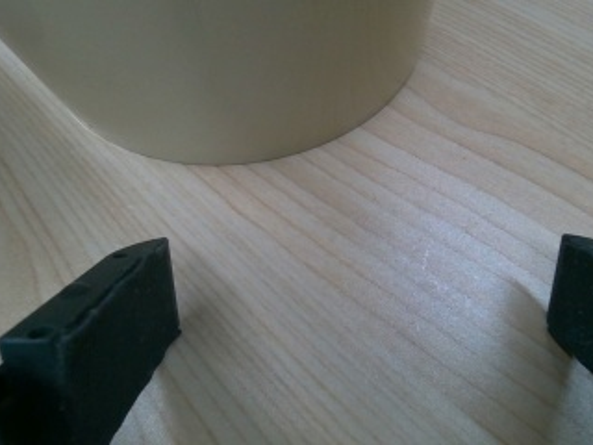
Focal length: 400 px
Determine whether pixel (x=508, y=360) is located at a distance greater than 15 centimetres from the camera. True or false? false
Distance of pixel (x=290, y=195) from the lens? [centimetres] 11.3 centimetres
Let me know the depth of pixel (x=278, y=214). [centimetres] 11.1 centimetres
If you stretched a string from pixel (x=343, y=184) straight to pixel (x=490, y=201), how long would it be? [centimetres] 4.1 centimetres
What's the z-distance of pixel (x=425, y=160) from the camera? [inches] 4.6 inches
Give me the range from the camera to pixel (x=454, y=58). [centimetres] 13.4 centimetres
